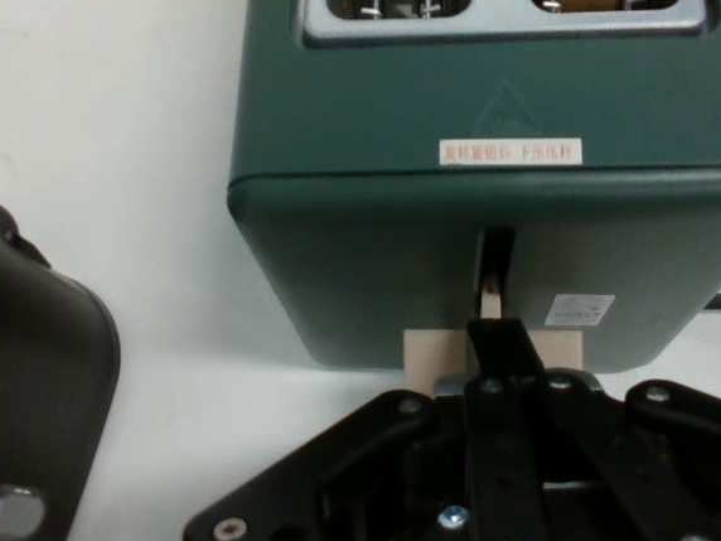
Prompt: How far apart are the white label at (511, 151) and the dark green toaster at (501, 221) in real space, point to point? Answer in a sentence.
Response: The vector from the white label at (511, 151) to the dark green toaster at (501, 221) has a length of 0.016 metres.

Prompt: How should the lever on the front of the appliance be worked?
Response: Press it straight down, gently but firmly.

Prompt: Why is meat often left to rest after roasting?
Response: Resting lets the juices settle back into the meat, so less runs out when it is cut.

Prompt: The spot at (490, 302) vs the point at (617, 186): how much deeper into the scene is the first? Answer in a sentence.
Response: From the camera, the spot at (490, 302) is more distant than the point at (617, 186) by 0.042 metres.

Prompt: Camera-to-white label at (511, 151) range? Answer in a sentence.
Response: Seen from the camera, the white label at (511, 151) lies at a depth of 0.164 metres.

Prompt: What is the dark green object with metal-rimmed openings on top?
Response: It is a toaster.

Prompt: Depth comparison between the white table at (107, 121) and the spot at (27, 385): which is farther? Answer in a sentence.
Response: Between the spot at (27, 385) and the white table at (107, 121), the one that lies farther from the camera is the white table.

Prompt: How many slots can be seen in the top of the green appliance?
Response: Two slots can be seen in its top.

